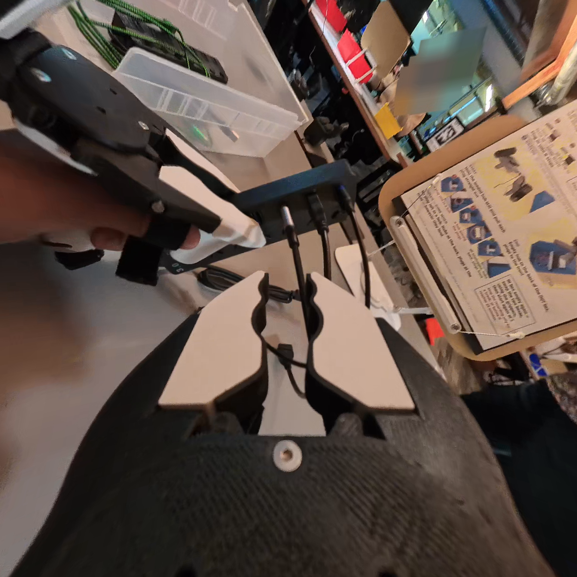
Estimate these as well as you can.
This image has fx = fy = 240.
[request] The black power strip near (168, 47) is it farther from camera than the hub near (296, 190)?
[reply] Yes
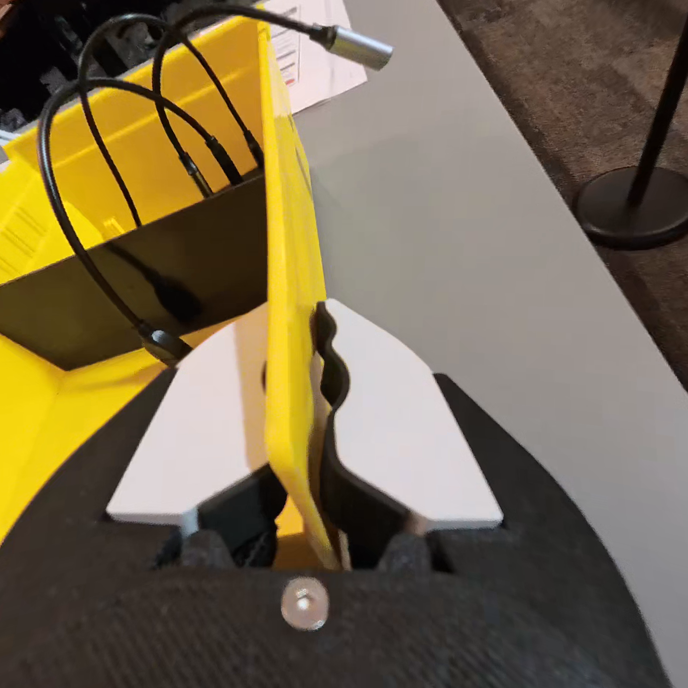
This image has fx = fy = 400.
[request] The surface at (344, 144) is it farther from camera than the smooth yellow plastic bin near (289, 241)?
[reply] Yes
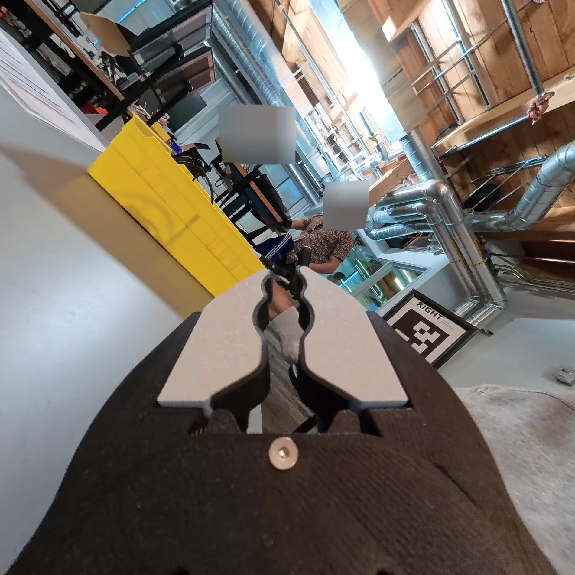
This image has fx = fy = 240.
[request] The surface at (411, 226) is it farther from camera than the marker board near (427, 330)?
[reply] Yes
